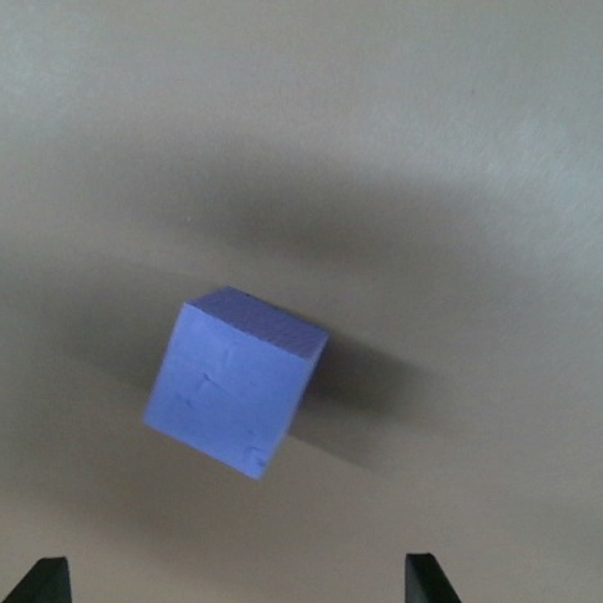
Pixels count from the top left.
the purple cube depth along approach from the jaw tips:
8.9 cm
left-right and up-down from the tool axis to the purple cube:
left: 0.5 cm and up: 4.7 cm
